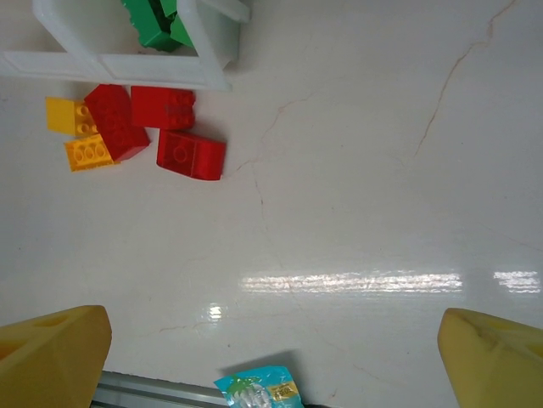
Give the vector from the gripper fingertips to the snack packet in cm, in the camera frame with x right, y down, z forward.
(-0.4, 13.5, 21.1)
